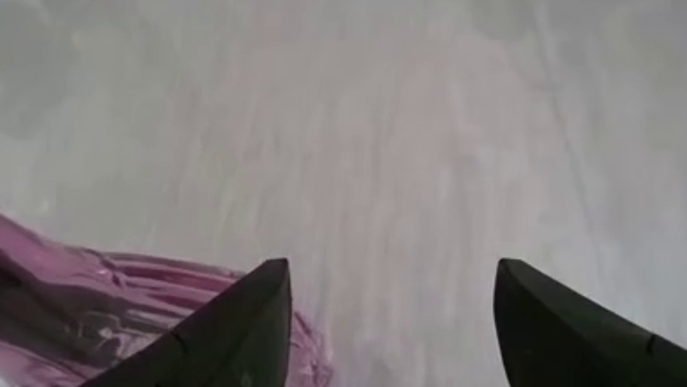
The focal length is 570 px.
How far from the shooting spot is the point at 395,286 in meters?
0.210

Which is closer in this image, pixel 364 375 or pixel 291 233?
pixel 364 375

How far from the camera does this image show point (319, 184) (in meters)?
0.236

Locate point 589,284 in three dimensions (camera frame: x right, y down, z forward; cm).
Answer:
(8.5, 3.1, 19.5)

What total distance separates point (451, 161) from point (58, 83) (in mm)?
213

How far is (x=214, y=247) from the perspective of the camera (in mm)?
234

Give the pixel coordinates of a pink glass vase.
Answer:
[39,309]

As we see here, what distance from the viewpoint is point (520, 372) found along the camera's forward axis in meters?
0.092

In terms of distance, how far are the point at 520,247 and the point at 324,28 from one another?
0.141 m

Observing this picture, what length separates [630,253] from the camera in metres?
0.197

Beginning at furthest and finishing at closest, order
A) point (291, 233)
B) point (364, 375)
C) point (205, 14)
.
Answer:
1. point (205, 14)
2. point (291, 233)
3. point (364, 375)

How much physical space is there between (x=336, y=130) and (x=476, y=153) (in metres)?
0.061

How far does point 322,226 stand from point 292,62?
8.8 cm

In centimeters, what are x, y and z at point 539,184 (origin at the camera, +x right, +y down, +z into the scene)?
(7.4, -0.3, 21.5)

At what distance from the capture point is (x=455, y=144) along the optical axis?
9.07 inches

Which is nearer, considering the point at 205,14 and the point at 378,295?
the point at 378,295

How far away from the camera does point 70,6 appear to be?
32.5cm

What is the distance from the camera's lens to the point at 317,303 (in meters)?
0.214
